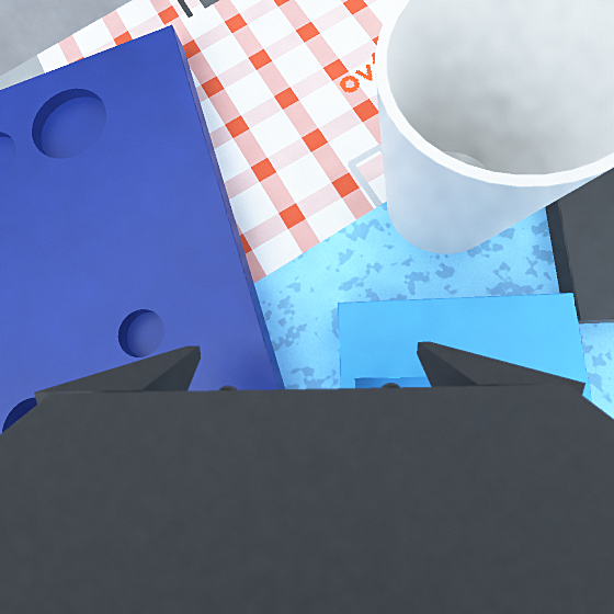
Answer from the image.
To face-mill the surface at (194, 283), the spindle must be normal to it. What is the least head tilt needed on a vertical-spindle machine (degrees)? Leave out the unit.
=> 0
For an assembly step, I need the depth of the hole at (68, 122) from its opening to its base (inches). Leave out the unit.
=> 0.2
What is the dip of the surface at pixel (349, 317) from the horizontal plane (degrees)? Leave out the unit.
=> 0
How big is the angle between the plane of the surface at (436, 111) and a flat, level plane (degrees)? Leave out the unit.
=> 81
